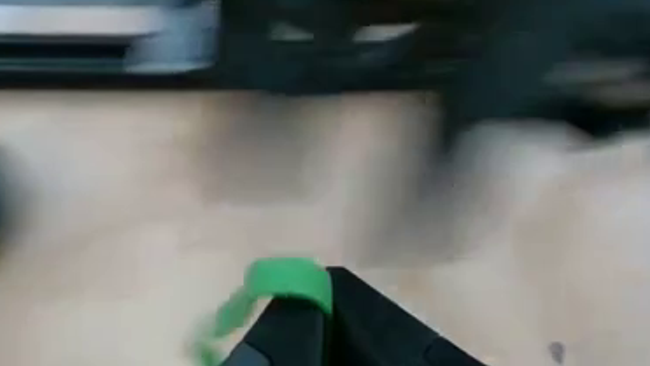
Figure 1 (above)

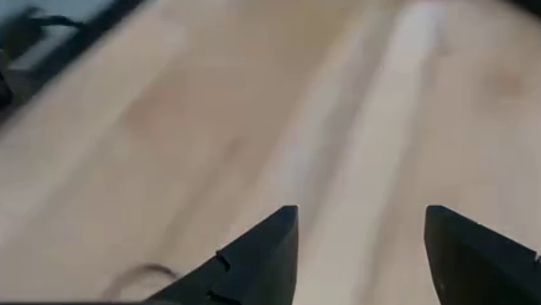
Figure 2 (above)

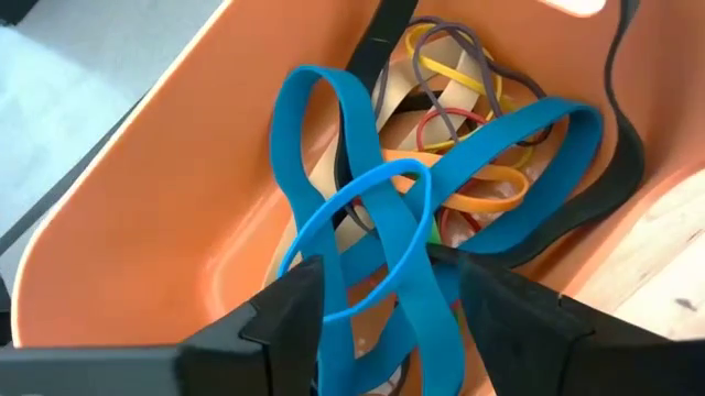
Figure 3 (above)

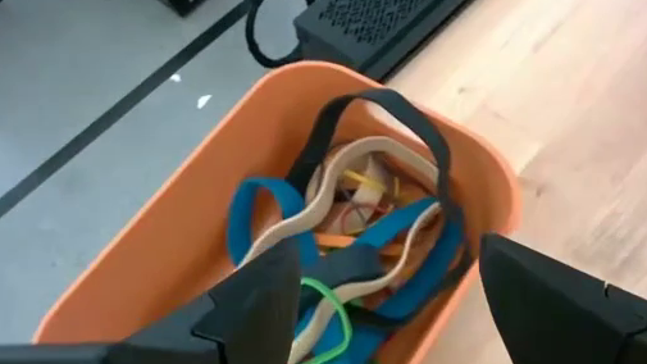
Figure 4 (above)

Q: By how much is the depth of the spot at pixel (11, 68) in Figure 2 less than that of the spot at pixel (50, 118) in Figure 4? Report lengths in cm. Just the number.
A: 132.2
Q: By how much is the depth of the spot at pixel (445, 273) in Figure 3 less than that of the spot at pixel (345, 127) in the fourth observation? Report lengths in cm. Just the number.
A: 10.8
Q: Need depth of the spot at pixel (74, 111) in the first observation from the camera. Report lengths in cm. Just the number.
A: 45.1
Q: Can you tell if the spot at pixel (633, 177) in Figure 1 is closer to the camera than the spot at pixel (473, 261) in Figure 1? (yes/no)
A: no
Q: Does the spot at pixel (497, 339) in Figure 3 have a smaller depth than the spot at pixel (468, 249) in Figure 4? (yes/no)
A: yes
